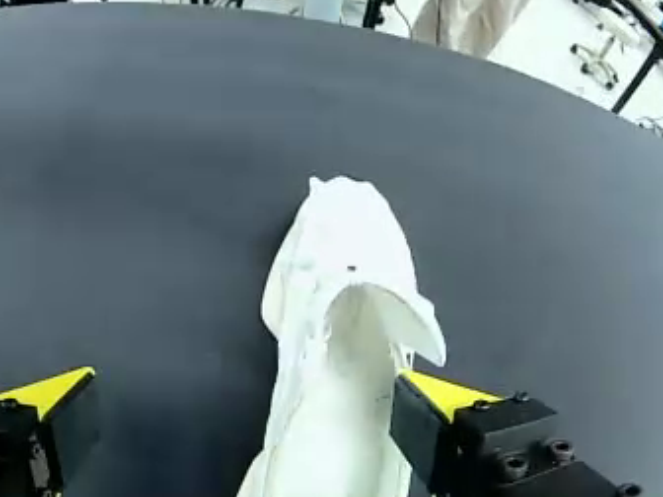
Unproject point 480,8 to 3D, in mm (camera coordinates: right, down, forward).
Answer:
(572, -821, 1242)

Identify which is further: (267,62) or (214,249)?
(267,62)

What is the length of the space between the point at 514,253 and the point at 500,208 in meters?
0.051

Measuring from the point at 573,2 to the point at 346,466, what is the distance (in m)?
4.316

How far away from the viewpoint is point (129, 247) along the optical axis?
0.301 metres

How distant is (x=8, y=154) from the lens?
308mm

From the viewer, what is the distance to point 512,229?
0.393 meters

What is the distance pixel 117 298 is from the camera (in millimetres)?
281

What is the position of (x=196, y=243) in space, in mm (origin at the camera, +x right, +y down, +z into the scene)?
(-106, -3, 316)

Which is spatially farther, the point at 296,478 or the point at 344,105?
the point at 344,105

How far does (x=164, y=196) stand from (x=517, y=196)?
355mm

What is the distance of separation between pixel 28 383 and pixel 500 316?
38.6cm

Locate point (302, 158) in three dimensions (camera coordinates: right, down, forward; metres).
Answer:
(-0.025, -0.082, 0.374)

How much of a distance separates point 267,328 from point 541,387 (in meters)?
0.248

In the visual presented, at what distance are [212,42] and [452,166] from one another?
0.997ft

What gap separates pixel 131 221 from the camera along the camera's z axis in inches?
12.22

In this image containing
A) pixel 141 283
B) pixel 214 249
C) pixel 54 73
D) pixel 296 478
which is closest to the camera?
pixel 296 478

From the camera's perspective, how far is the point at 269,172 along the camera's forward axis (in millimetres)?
360

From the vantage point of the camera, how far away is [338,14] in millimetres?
904

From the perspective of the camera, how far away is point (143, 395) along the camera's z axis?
256 millimetres

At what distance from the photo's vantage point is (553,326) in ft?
1.166

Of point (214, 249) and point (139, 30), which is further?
point (139, 30)

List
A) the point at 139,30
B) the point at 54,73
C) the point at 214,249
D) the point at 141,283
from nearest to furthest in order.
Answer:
the point at 141,283, the point at 214,249, the point at 54,73, the point at 139,30
